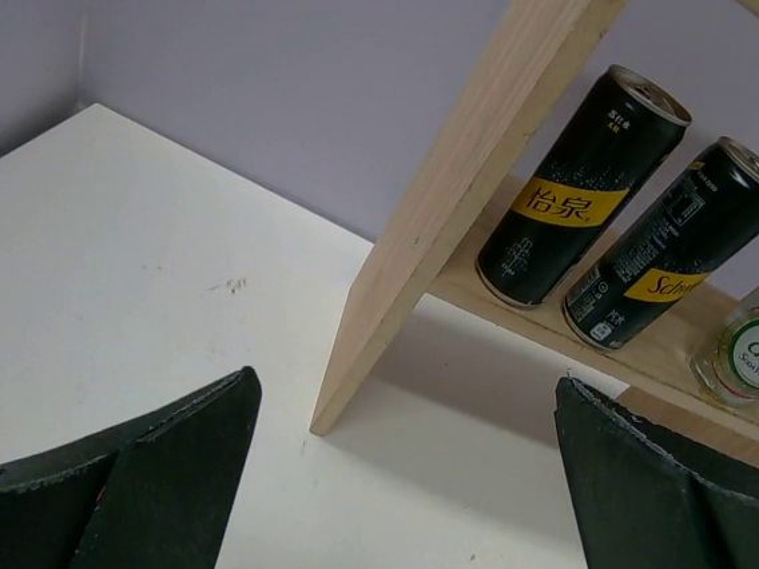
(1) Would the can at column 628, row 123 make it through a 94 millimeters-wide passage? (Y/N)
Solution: Y.
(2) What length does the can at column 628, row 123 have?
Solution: 0.149 meters.
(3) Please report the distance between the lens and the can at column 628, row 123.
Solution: 0.261 meters.
